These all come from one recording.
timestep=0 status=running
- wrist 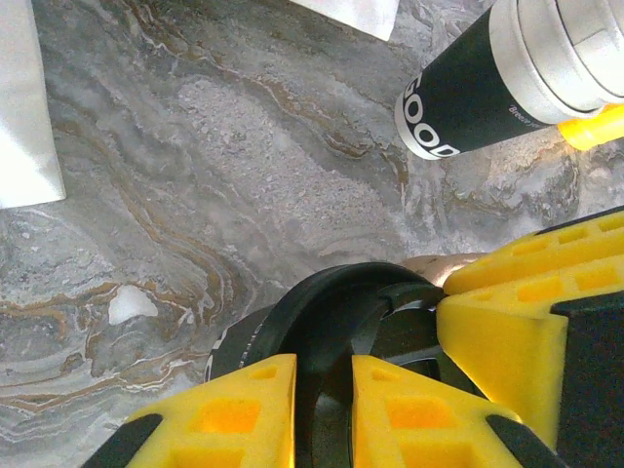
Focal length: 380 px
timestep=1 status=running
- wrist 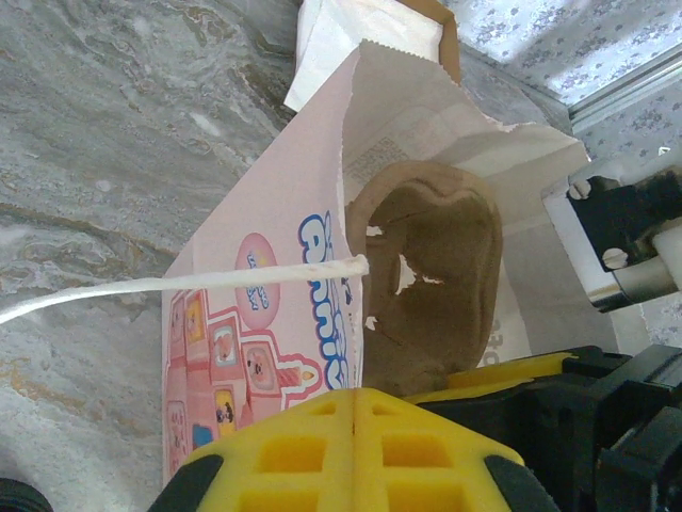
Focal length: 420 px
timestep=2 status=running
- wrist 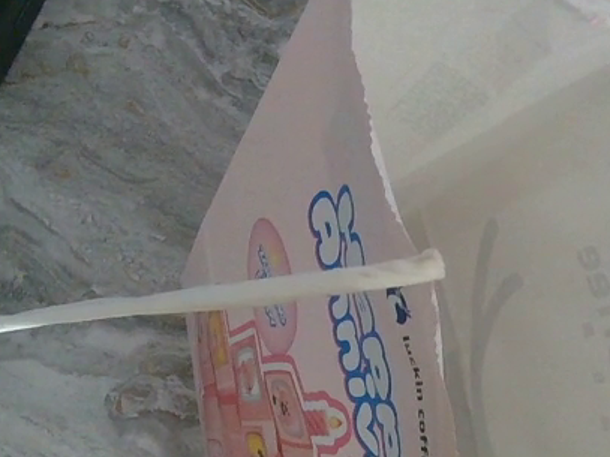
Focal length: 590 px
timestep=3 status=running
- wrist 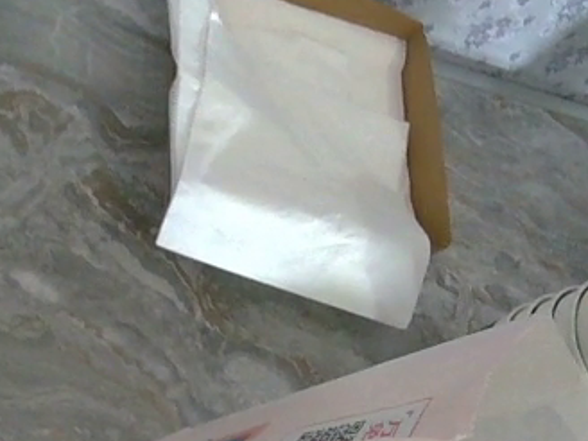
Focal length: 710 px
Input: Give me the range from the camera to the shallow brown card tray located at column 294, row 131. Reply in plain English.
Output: From the viewpoint of this photo, the shallow brown card tray located at column 294, row 131 is 538 mm away.
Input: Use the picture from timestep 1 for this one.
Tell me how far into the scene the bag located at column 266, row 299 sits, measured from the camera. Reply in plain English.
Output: Along the camera's viewing axis, the bag located at column 266, row 299 is 148 mm out.
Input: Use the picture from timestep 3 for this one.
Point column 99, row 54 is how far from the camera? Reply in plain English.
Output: In camera coordinates, point column 99, row 54 has a depth of 518 mm.
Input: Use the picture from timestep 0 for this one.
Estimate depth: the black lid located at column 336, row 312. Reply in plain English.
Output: The distance between the lens and the black lid located at column 336, row 312 is 101 mm.
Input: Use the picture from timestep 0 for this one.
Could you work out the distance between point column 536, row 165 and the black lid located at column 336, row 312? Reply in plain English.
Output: The segment joining point column 536, row 165 and the black lid located at column 336, row 312 has a length of 358 mm.
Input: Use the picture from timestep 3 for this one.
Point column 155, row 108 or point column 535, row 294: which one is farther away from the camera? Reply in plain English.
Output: Comparing how far point column 155, row 108 and point column 535, row 294 are from the camera, the farther is point column 535, row 294.
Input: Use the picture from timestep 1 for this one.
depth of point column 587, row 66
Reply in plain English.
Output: Measured from the camera, point column 587, row 66 is 752 mm away.
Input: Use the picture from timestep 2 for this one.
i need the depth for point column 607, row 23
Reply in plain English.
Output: The camera sees point column 607, row 23 at a depth of 128 mm.
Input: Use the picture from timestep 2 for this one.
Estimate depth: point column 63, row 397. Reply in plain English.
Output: From the lens, point column 63, row 397 is about 342 mm away.
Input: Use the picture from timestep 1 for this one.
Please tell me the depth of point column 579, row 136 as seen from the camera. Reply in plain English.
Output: The distance between the camera and point column 579, row 136 comes out to 872 mm.
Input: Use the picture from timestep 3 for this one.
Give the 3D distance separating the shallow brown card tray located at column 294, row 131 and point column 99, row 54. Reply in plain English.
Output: As the crow flies, the shallow brown card tray located at column 294, row 131 to point column 99, row 54 is 154 mm.
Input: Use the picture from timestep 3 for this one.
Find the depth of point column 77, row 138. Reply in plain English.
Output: Judging by eye, point column 77, row 138 is 481 mm from the camera.
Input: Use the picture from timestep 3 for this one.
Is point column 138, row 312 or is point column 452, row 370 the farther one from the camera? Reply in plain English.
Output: Out of point column 138, row 312 and point column 452, row 370, the one further from the camera is point column 138, row 312.
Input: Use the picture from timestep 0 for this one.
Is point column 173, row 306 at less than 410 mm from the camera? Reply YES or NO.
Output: YES.
